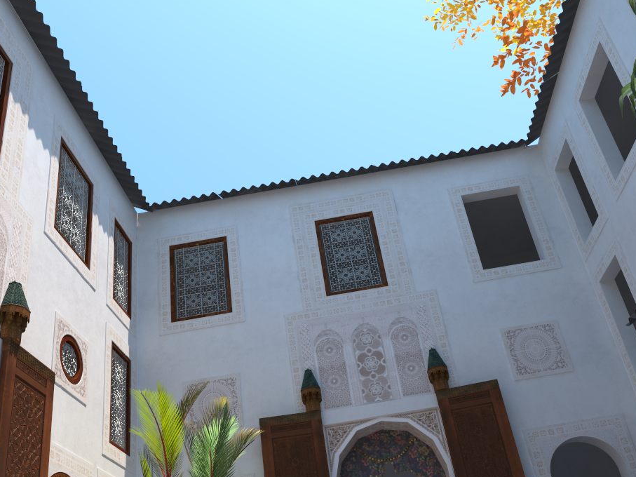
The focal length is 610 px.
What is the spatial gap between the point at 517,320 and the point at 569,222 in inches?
51.4

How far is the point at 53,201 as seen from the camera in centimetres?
501

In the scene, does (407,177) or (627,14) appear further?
(407,177)

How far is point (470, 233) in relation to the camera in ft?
21.5

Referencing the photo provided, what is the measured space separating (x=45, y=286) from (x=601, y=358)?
4.85m

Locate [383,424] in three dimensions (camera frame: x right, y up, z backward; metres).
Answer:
(0.62, -1.73, -5.58)

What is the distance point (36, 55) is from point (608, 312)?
554 cm

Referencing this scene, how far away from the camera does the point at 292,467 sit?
5240 millimetres

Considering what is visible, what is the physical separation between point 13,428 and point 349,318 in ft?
11.0

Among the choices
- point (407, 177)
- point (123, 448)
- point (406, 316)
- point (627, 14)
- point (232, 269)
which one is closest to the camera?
point (627, 14)

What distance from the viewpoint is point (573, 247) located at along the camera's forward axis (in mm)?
6335

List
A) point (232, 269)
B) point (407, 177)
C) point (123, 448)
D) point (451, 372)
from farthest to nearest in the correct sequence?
1. point (407, 177)
2. point (232, 269)
3. point (451, 372)
4. point (123, 448)

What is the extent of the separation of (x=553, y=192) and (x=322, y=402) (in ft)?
11.2

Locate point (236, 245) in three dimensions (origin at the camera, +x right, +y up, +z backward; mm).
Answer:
(-889, -85, -6805)

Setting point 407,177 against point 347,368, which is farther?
point 407,177

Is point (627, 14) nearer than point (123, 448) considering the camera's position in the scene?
Yes

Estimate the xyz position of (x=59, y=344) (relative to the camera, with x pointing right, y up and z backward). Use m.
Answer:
(-1.92, -0.78, -4.53)

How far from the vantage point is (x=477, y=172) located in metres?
7.03

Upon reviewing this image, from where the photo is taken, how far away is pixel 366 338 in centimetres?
599

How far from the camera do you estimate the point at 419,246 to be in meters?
6.55

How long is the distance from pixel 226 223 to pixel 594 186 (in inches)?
150

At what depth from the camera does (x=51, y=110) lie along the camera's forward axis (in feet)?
17.7

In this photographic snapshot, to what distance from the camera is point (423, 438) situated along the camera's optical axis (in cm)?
552
